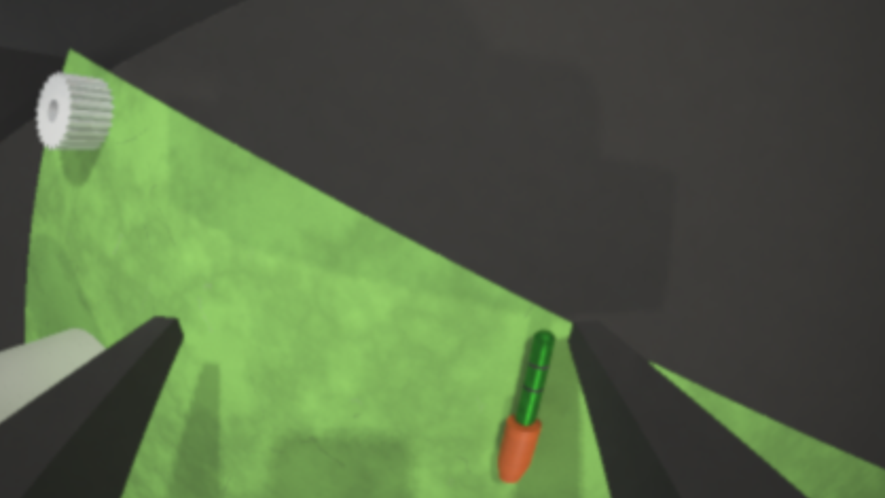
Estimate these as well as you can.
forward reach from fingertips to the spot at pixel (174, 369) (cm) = 3.3
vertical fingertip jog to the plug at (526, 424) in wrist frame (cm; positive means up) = -3.0
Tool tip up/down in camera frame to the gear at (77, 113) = up
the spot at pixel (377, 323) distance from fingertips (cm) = 2.6
